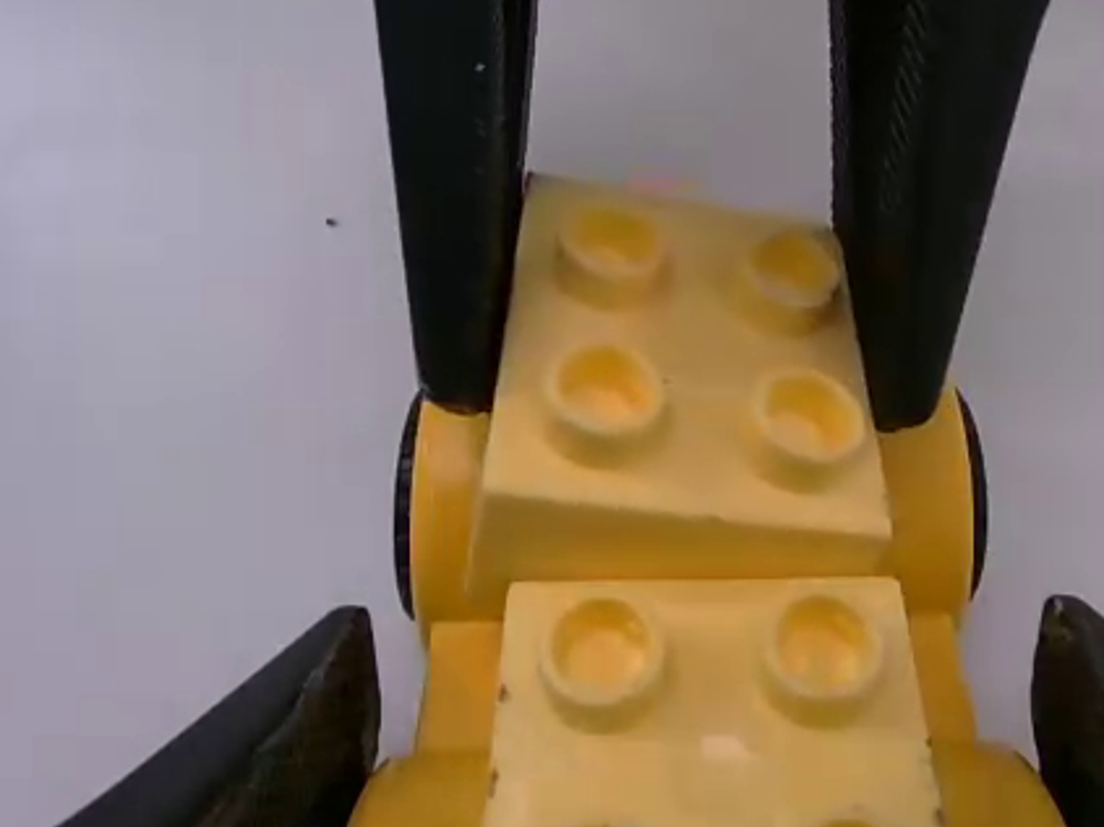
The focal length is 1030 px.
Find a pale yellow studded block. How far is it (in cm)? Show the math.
Pixel: (682, 431)
Edges: (497, 388), (862, 388)
Size in pixels = 862 − 497 = 365 px
Real size ≈ 3.2 cm
Distance from the camera = focal length × real size ÷ size in pixels = 1030 × 3.2 ÷ 365 = 9.0 cm
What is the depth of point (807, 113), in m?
0.195
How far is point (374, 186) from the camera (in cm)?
17.5
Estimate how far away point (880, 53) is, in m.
0.104
